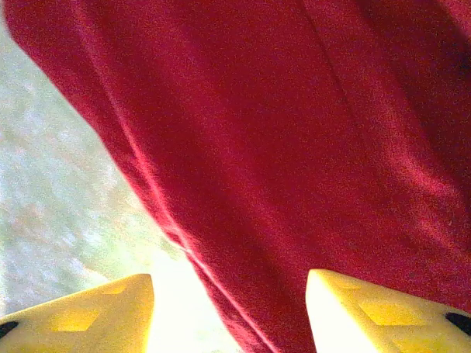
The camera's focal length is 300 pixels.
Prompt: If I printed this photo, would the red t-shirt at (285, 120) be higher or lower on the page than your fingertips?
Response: Higher.

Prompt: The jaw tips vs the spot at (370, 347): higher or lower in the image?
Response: Higher.

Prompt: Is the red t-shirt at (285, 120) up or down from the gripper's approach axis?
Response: Up.

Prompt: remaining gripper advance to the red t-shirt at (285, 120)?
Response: 1.4 inches.

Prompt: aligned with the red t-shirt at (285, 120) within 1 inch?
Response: No.

